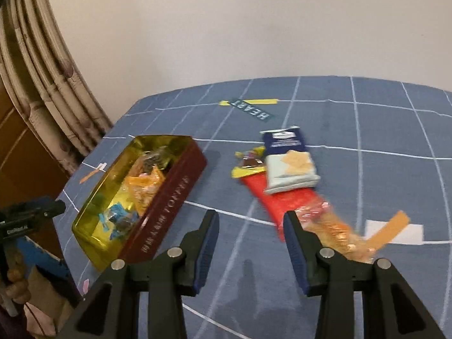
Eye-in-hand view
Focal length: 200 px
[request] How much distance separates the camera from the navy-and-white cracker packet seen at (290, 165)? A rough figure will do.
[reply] Approximately 0.22 metres.
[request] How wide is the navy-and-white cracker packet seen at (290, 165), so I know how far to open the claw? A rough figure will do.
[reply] Approximately 0.06 metres.
